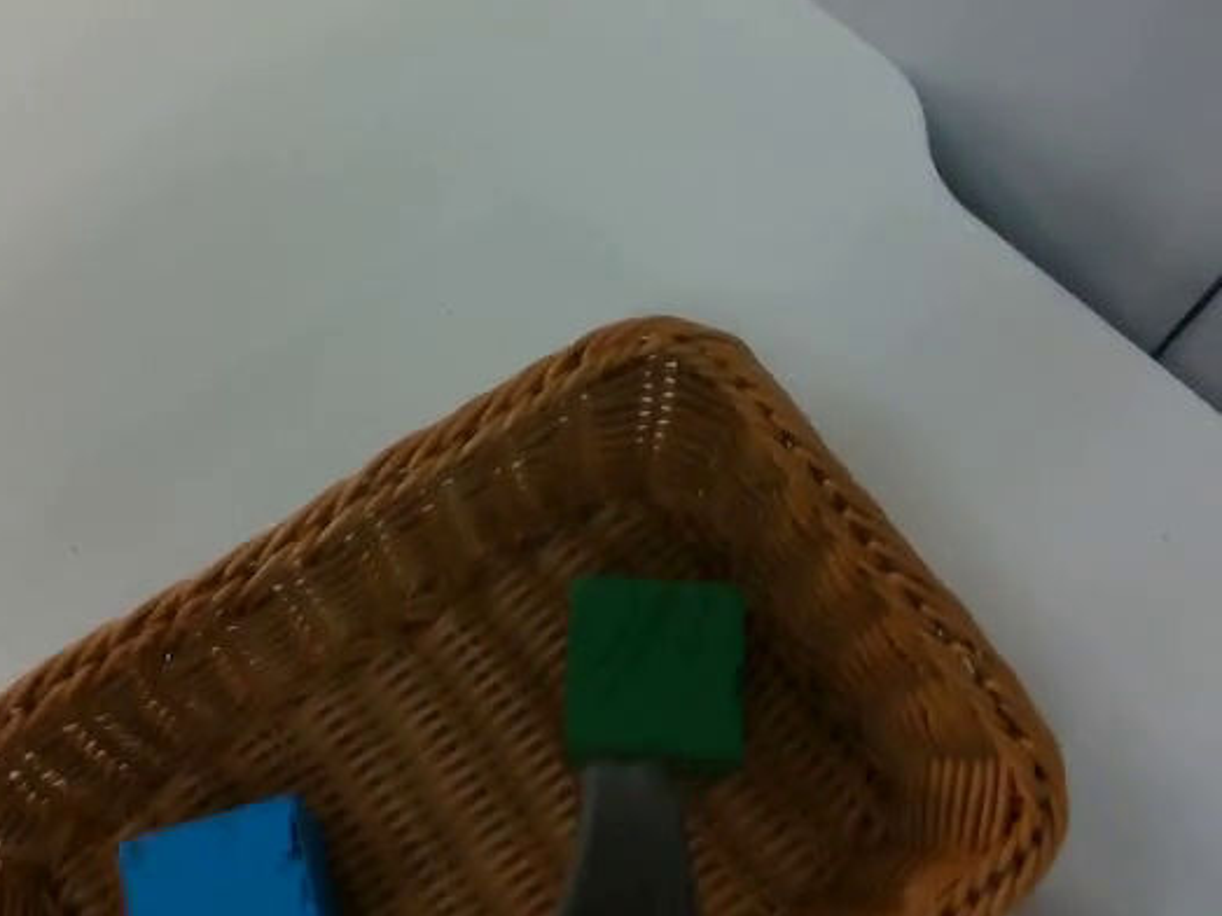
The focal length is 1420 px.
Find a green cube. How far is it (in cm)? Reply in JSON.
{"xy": [655, 671], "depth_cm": 39.6}
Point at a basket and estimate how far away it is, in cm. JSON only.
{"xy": [431, 526], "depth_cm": 43.7}
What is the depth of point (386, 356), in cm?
50.8
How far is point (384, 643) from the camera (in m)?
0.454
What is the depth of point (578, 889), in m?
0.095
